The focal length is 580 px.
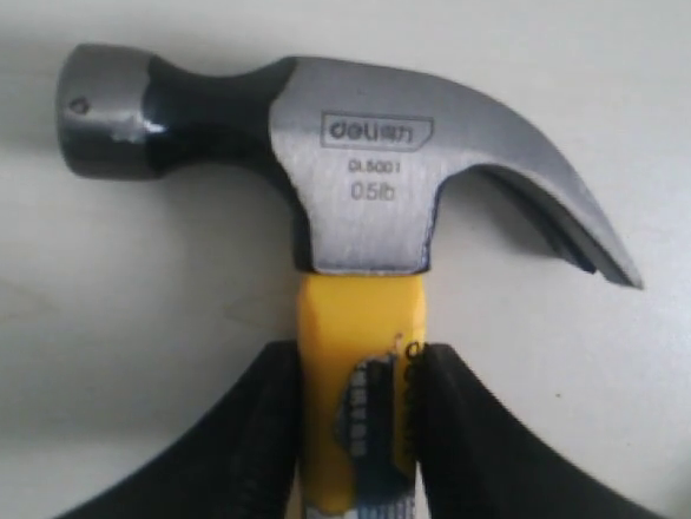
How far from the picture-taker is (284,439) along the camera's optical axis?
0.325ft

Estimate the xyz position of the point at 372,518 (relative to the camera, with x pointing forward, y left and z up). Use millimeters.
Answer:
(103, -5, -44)

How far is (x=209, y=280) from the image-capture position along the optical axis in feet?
0.41

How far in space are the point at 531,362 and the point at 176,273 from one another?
0.09 meters

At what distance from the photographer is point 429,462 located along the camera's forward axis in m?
0.10

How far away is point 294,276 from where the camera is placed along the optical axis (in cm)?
12.7

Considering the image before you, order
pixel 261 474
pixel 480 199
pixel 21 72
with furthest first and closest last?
pixel 480 199
pixel 21 72
pixel 261 474

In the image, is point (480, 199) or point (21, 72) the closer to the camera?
point (21, 72)

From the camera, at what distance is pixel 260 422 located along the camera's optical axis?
0.284 ft

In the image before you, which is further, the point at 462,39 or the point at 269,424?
the point at 462,39

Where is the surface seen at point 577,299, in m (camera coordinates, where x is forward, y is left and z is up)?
(0.141, -0.056, -0.009)

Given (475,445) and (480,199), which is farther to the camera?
(480,199)

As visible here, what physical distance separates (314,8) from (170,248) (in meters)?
0.06

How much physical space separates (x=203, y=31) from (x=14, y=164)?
1.76 inches

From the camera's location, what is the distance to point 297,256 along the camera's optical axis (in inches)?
3.86

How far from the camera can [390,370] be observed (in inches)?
3.94

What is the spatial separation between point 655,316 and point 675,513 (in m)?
0.05

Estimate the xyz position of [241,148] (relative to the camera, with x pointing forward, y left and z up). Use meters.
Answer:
(0.093, 0.017, 0.018)

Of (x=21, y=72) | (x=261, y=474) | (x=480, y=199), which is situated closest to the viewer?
(x=261, y=474)

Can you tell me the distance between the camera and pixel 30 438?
0.12m

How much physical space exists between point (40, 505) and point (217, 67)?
3.86 inches

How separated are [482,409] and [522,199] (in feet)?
0.15

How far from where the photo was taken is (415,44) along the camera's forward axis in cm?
12.4
